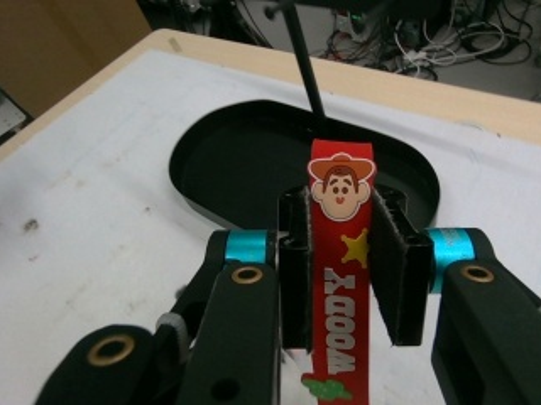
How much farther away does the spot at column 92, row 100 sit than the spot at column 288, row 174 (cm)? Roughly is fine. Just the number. 22
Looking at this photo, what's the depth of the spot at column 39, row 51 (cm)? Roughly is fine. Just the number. 164
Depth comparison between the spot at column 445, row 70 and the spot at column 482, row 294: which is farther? spot at column 445, row 70
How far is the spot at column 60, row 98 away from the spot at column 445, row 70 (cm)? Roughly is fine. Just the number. 172
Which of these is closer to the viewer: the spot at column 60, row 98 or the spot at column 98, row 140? spot at column 98, row 140
